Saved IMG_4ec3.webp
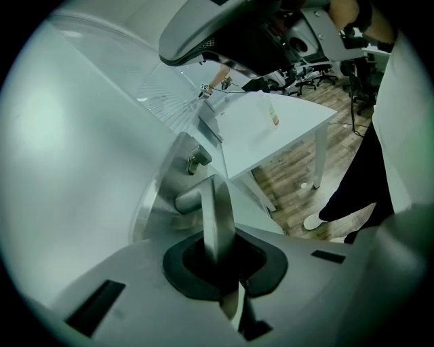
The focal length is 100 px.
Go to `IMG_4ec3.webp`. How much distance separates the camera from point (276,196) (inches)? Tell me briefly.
The photo places point (276,196) at a depth of 39.6 in.

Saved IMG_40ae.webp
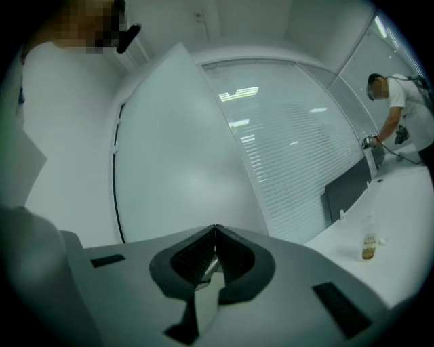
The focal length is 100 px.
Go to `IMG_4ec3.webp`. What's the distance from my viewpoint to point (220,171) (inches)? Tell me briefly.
From the lens, point (220,171) is about 19.5 in away.

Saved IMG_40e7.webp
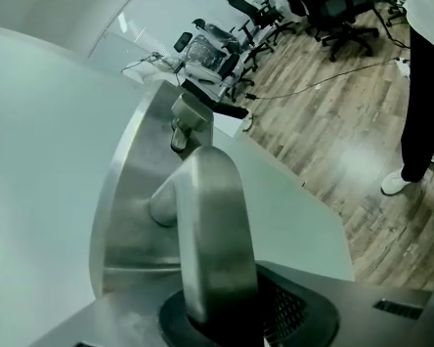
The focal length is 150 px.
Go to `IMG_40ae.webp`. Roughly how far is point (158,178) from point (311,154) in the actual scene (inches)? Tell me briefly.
The distance from point (158,178) to point (311,154) is 38.4 in.

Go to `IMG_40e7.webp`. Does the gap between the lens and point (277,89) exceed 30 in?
Yes.

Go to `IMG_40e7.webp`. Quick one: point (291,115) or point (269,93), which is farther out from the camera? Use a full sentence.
Of point (269,93) and point (291,115), the one farther from the camera is point (269,93).

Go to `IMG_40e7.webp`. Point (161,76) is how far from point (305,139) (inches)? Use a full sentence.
The real-world distance between point (305,139) and point (161,76) is approximately 58.6 in.

